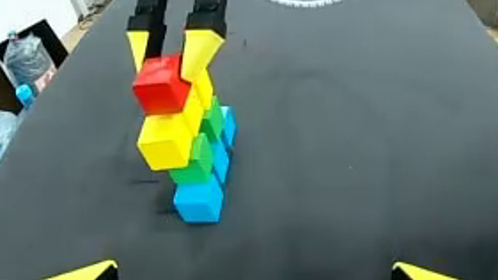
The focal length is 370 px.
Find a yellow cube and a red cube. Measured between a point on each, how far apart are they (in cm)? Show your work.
Yellow cube: pixel (167, 137), depth ≈ 26.3 cm
Red cube: pixel (158, 87), depth ≈ 25.3 cm
Gap across the image ≈ 3.5 cm
Depth gap = 26.3 − 25.3 = 1.0 cm
Total distance = √(gap across the image² + depth gap²) = √(3.5² + 1.0²) = 3.6 cm
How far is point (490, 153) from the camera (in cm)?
29.4
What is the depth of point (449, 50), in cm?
41.3
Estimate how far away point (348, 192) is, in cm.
30.2
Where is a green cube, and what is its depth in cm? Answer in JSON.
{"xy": [197, 172], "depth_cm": 29.2}
